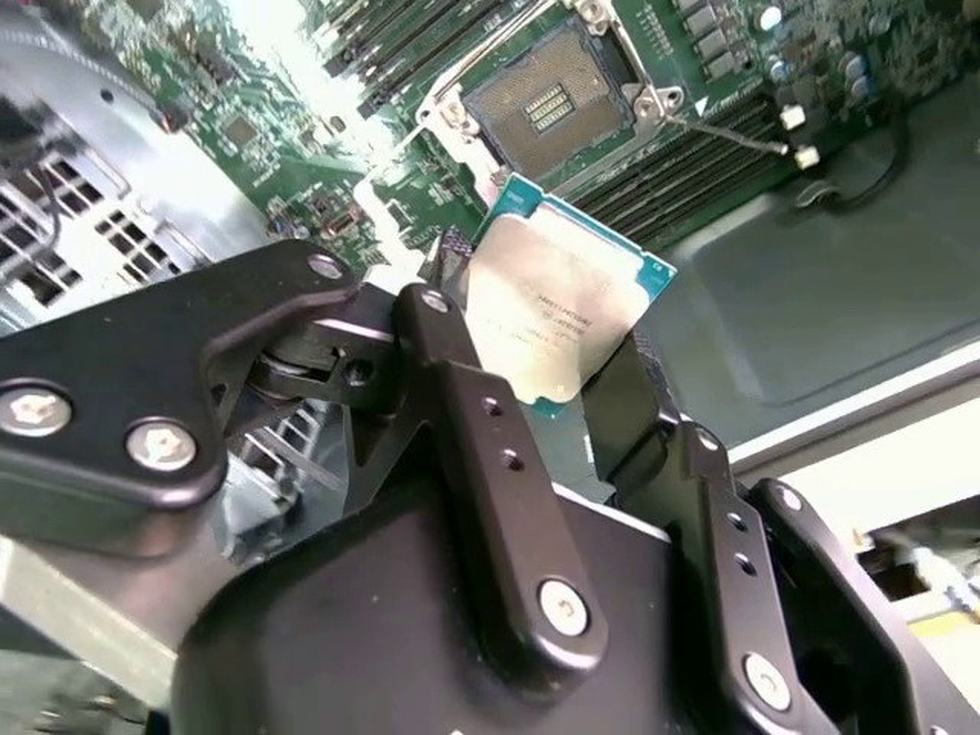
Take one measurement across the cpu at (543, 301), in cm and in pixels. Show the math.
Real size ≈ 4.3 cm
Edge pixels: (470, 257), (617, 346)
Apparent size = √((617 − 470)² + (346 − 257)²) = 172 px
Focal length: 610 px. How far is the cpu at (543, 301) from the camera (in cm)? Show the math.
Distance from the camera = focal length × real size ÷ apparent size = 610 × 4.3 ÷ 172 = 15.2 cm
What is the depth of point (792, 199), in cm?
27.9
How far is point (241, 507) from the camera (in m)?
0.308
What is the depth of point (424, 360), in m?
0.095
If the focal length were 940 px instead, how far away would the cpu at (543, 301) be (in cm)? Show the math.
Distance from the camera = focal length × real size ÷ apparent size = 940 × 4.3 ÷ 172 = 23.5 cm
